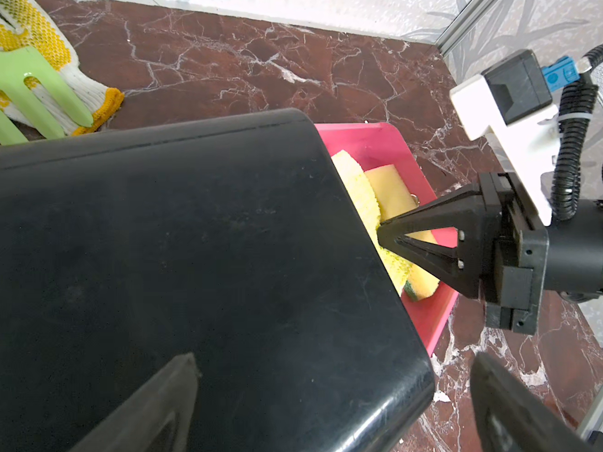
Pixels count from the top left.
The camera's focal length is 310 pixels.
Where does the smooth tan sponge at pixel x=388, y=193 sit, left or right, with respect to the gripper? Use a full sentence. -> Aligning the TCP with the smooth tan sponge at pixel x=388, y=193 requires a shift to the right.
Where does the green garden fork at pixel x=9, y=84 sit, left or right, with respect to the gripper? Use a full sentence. -> Aligning the TCP with the green garden fork at pixel x=9, y=84 requires a shift to the left.
Where does the yellow-dotted glove at pixel x=37, y=32 sit, left or right, with respect to the gripper? Use a full sentence. -> Aligning the TCP with the yellow-dotted glove at pixel x=37, y=32 requires a shift to the left.
how much further forward from the gripper tips to the green garden fork at pixel x=9, y=84
In centimetres, please. Use a full sentence. -> To be level with the green garden fork at pixel x=9, y=84, the gripper must still advance 22.3 centimeters.
How far in front of the tool tip does the smooth tan sponge at pixel x=388, y=193 sit along the gripper's axis, ignoring sideways offset, in centimetres? Use a full sentence. -> In the gripper's forward direction, the gap from the tips to the smooth tan sponge at pixel x=388, y=193 measures 20.0 centimeters.
